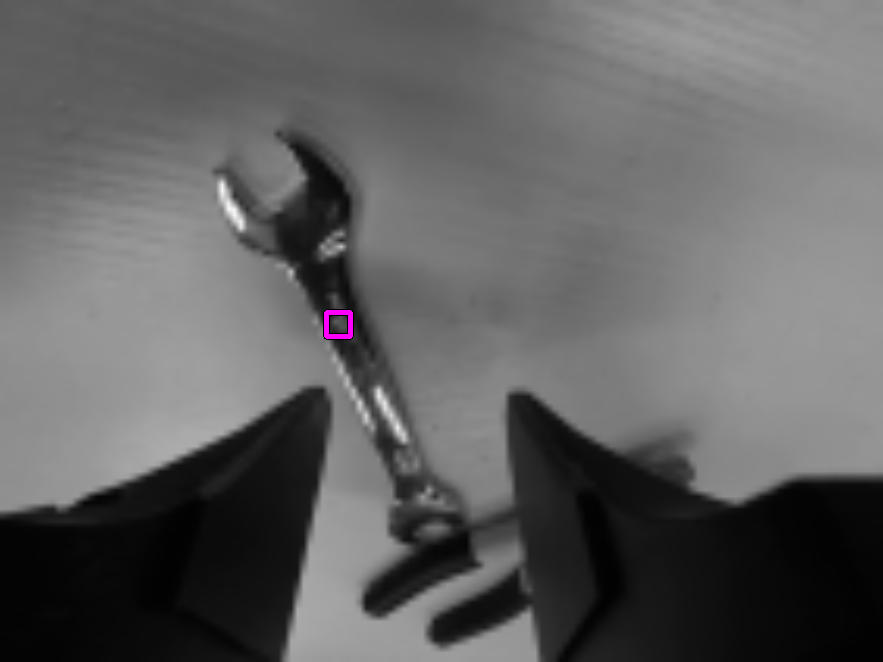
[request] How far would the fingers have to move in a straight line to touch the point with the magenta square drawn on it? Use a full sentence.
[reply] The straight-line distance between the gripper tips and the point with the magenta square drawn on it is 3.0 centimetres.
